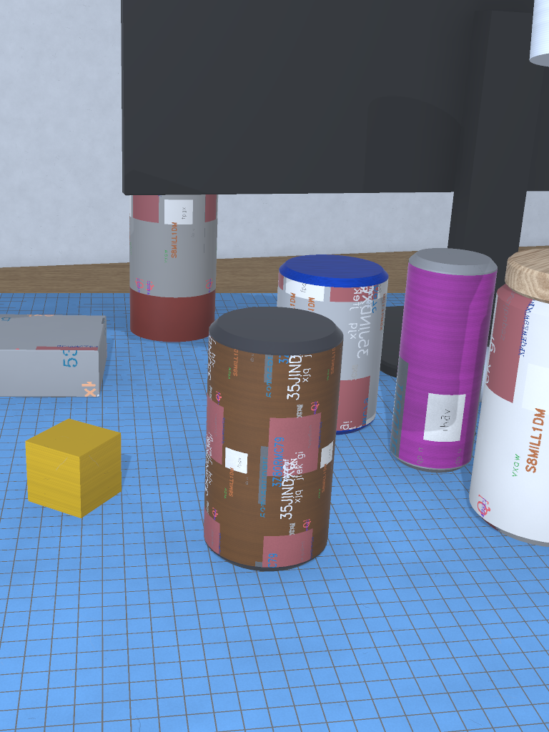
true distance the block @ x=73, y=467 to the spot at pixel x=151, y=184	272 millimeters.
the block @ x=73, y=467 or the spot at pixel x=124, y=221 in front	The block @ x=73, y=467.
lens-to-can @ x=270, y=435 distance	430 millimeters.
proximity winner the spot at pixel x=263, y=327 vs the spot at pixel x=439, y=106	The spot at pixel x=263, y=327.
